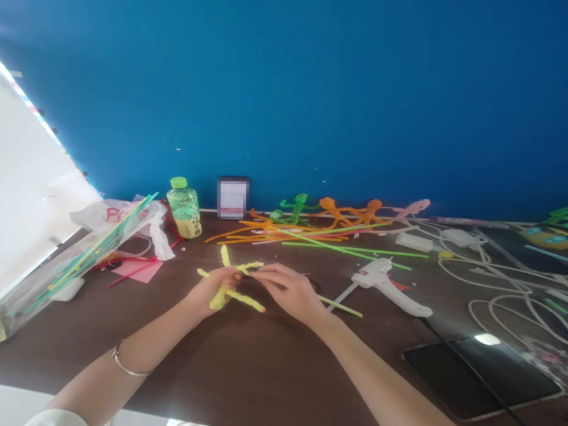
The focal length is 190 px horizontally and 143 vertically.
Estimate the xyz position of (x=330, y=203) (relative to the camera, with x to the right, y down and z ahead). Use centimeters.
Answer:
(10.6, -3.2, 55.3)

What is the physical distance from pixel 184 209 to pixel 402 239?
509 millimetres

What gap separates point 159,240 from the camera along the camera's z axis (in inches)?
12.83

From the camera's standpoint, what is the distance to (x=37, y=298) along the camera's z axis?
20.5cm

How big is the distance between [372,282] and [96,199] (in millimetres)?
709

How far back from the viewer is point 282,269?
324 mm

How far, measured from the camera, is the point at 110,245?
0.299 m

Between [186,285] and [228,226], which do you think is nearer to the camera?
[186,285]

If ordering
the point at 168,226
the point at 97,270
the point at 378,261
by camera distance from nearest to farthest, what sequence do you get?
1. the point at 97,270
2. the point at 168,226
3. the point at 378,261

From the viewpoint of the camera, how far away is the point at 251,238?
471 millimetres

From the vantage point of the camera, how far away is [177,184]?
308 millimetres

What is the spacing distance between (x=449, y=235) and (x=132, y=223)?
758 millimetres

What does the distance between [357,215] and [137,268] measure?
574 millimetres

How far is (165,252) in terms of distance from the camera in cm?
33.1

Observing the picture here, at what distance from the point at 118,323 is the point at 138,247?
20.7 cm

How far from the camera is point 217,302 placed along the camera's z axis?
0.924ft

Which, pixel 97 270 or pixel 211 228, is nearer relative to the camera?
pixel 97 270

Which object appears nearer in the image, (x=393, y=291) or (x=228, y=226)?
(x=393, y=291)

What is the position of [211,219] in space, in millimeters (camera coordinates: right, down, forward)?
(-199, 23, 513)

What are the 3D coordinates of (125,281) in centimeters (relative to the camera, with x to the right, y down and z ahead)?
(-30.6, 18.9, 29.9)

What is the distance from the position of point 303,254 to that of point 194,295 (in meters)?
0.272

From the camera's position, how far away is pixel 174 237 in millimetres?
419

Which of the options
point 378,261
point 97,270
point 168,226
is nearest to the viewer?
point 97,270
